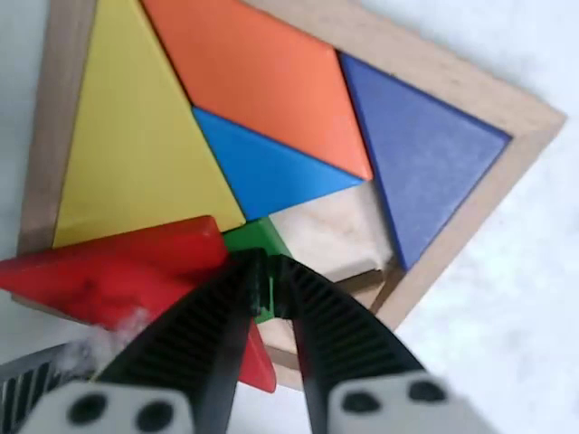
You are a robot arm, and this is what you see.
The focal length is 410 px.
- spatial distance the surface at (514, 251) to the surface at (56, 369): 14 centimeters
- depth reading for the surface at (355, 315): 10 centimeters
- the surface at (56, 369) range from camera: 11 centimeters
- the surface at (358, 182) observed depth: 11 centimeters
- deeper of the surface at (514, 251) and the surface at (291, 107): the surface at (514, 251)
